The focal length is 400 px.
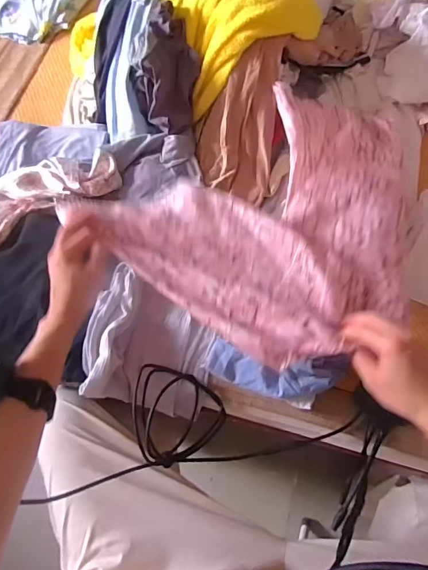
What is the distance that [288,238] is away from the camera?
1.742ft

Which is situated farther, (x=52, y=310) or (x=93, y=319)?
(x=93, y=319)

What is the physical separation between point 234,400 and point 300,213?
297mm

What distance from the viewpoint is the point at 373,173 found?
60.0 cm

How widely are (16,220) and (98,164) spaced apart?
0.168 metres

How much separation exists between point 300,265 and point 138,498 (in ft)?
1.221

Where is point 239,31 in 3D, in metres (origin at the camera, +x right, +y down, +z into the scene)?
(0.043, -0.417, 0.625)

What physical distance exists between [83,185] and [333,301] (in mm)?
460

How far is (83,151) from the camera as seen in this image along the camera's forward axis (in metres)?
0.762

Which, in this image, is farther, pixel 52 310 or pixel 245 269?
pixel 245 269

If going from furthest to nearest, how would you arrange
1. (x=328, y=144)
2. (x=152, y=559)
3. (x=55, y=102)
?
(x=55, y=102) > (x=328, y=144) > (x=152, y=559)

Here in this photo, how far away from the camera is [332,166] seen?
608mm

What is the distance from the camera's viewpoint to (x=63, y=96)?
2.840 ft

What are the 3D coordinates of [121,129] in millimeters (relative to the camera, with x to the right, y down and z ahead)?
(-168, -285, 713)

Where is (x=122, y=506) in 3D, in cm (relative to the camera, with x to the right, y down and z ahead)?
(-11.6, 28.3, 53.1)

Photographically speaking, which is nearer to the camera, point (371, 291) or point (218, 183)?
point (371, 291)

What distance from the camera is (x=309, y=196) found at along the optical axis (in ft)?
1.927

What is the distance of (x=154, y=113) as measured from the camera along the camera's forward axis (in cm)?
68.1

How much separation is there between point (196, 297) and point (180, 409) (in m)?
0.224

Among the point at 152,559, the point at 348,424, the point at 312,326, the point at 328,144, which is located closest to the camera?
the point at 312,326

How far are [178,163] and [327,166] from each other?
0.257 meters

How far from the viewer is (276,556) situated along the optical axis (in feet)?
1.648

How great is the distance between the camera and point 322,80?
0.750 m
